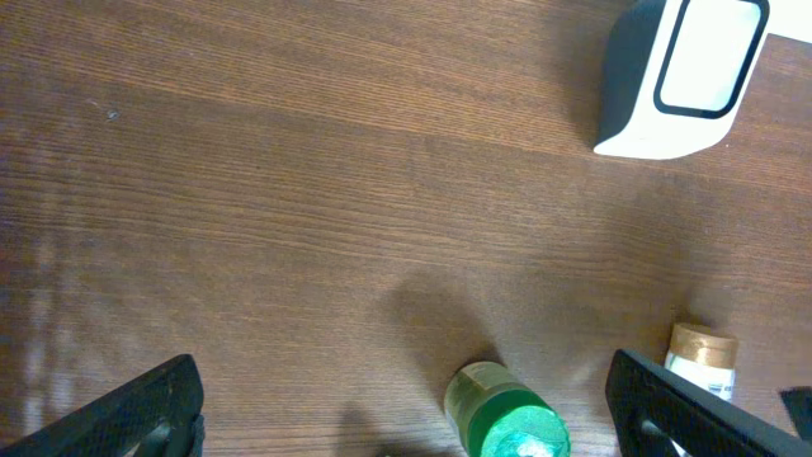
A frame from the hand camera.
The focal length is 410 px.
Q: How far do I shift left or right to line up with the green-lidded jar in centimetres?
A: right: 6.5
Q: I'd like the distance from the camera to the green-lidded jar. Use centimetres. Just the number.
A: 27.1
